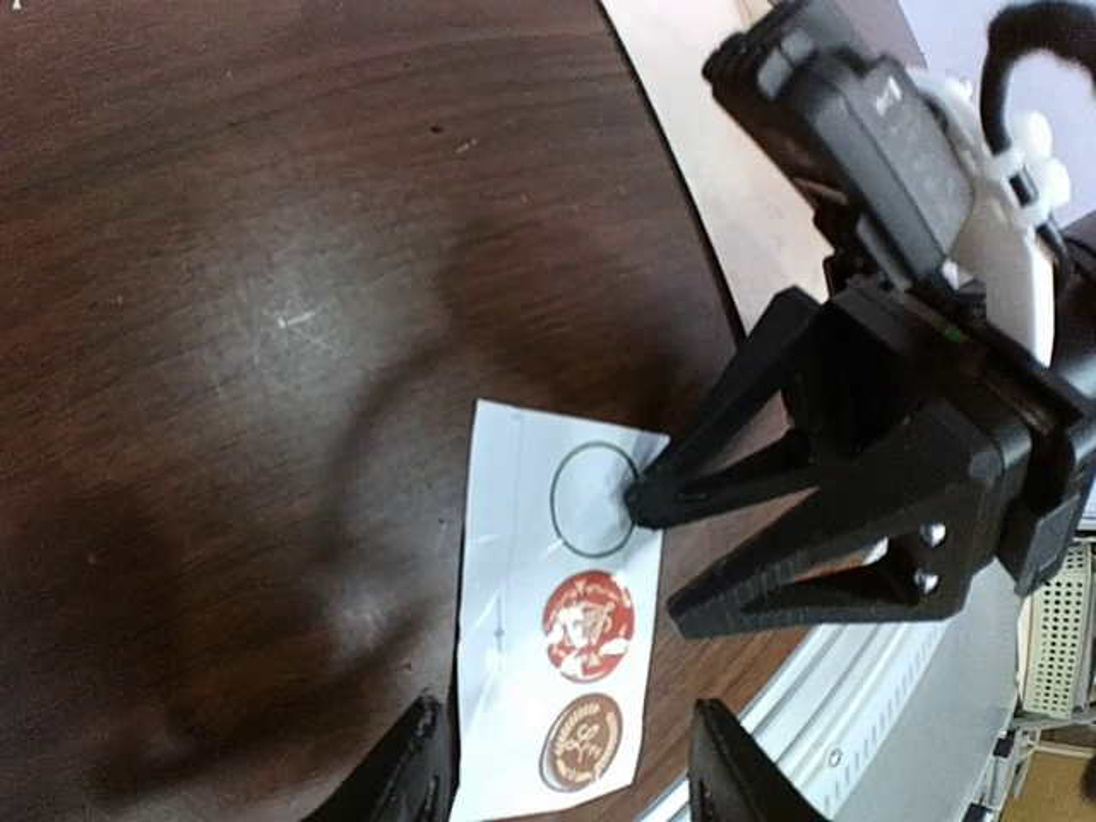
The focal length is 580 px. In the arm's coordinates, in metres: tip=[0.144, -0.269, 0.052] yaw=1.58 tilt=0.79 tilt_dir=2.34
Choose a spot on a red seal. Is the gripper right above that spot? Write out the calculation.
Red seal: at (588, 612)
Going straight down, the gripper lands at: (452, 658)
Gap right in the picture ≈ 0.041 m
Gap up in the picture ≈ 0.008 m
Picture right, in the arm's axes = (cos(yaw), sin(yaw)) = (cos(1.58), sin(1.58)) = (-0.009, 1.000)
Picture up, in the arm's axes = (-sin(yaw), cos(yaw)) = (-1.000, -0.009)
Move = gap right × picture right + gap up × picture up = 0.041 × (-0.009, 1.000) + 0.008 × (-1.000, -0.009) = (-0.008, 0.041) m
Target = tip + move = (0.144, -0.269) + (-0.008, 0.041) = (0.136, -0.228) m
Distance to move = √((-0.008)² + 0.041²) = 0.042 m
Lined up (within 0.02 m)? 0.042 ≥ 0.02, so no
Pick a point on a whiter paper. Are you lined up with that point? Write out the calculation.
Whiter paper: at (560, 572)
Going straight down, the gripper lands at: (452, 658)
Gap right in the picture ≈ 0.031 m
Gap up in the picture ≈ 0.020 m
Picture right, in the arm's axes = (cos(yaw), sin(yaw)) = (cos(1.58), sin(1.58)) = (-0.009, 1.000)
Picture up, in the arm's axes = (-sin(yaw), cos(yaw)) = (-1.000, -0.009)
Move = gap right × picture right + gap up × picture up = 0.031 × (-0.009, 1.000) + 0.020 × (-1.000, -0.009) = (-0.020, 0.031) m
Target = tip + move = (0.144, -0.269) + (-0.020, 0.031) = (0.124, -0.238) m
Distance to move = √((-0.020)² + 0.031²) = 0.037 m
Lined up (within 0.02 m)? 0.037 ≥ 0.02, so no
